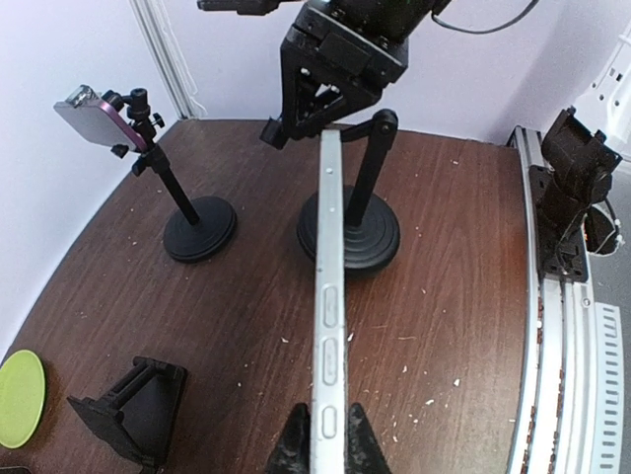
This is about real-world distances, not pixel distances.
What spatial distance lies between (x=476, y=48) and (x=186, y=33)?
562mm

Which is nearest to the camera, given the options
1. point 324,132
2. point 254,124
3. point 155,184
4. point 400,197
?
point 324,132

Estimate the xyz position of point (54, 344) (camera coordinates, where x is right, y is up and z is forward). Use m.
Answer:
(-0.399, -0.143, 0.365)

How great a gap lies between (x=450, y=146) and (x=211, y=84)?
52.2cm

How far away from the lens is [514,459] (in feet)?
0.75

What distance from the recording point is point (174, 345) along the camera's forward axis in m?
0.35

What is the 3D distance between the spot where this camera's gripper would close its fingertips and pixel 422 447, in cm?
22.3

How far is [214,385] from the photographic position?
1.033 feet

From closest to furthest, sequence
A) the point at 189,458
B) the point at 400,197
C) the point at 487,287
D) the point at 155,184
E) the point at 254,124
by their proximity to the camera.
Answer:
1. the point at 189,458
2. the point at 487,287
3. the point at 400,197
4. the point at 155,184
5. the point at 254,124

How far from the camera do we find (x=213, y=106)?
2.302 ft

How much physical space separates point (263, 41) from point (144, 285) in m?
0.48

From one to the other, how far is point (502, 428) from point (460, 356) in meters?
0.08

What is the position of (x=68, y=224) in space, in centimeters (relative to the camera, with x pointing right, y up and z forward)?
(-47.5, 4.2, 49.1)

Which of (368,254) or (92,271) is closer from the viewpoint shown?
(368,254)

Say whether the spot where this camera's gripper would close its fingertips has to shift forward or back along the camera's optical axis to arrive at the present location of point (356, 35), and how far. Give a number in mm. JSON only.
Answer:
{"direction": "forward", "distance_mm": 51}

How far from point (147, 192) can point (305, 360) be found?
42.1 cm

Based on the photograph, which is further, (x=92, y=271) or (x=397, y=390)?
(x=92, y=271)

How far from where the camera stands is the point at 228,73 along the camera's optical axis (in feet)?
2.03

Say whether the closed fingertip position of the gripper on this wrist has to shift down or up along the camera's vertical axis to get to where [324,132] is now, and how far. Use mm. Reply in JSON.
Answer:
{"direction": "up", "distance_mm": 99}

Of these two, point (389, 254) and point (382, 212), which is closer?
point (389, 254)

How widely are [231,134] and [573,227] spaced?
1.920ft

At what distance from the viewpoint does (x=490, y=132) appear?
21.05 inches

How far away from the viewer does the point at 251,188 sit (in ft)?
1.60

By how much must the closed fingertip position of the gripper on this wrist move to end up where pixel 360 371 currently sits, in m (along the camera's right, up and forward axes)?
(0.034, -0.068, 0.214)

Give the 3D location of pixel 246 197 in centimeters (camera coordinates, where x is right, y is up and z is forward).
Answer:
(-11.4, 7.2, 47.7)

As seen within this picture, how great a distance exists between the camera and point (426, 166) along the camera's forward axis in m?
0.47

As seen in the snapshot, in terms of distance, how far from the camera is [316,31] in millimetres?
146
